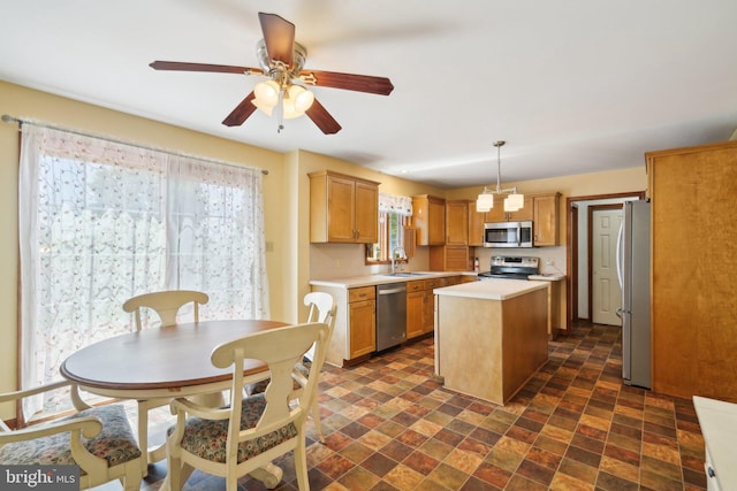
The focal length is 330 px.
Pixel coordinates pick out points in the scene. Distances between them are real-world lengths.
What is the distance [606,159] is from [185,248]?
16.1 feet

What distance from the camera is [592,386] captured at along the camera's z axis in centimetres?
304

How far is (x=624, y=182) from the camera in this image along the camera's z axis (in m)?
4.58

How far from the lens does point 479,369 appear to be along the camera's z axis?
9.30ft

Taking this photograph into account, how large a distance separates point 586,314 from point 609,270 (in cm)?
84

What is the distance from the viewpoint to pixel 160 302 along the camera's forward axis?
2395 mm

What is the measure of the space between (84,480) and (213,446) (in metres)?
0.47

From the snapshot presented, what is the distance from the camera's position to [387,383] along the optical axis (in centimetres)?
317

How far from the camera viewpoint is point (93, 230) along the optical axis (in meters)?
2.58

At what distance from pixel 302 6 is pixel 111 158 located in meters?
2.13

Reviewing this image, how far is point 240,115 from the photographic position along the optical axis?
2041 mm

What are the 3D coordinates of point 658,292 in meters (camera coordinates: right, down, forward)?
(2.50, 0.41, 2.87)

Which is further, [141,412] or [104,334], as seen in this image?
[104,334]

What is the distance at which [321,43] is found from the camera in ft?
6.07

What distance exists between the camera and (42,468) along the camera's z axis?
1.26m

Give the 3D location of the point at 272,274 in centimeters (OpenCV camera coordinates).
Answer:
(-112, 33, 385)

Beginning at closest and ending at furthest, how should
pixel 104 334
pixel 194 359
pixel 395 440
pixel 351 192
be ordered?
1. pixel 194 359
2. pixel 395 440
3. pixel 104 334
4. pixel 351 192

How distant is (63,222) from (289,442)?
7.70 ft

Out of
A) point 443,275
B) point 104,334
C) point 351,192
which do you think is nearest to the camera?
point 104,334

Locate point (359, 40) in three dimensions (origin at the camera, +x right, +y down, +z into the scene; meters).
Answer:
(-0.05, -1.13, 1.83)

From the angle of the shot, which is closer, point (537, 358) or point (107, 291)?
point (107, 291)

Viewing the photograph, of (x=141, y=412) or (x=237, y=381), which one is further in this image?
(x=141, y=412)

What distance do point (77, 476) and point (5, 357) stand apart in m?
1.69
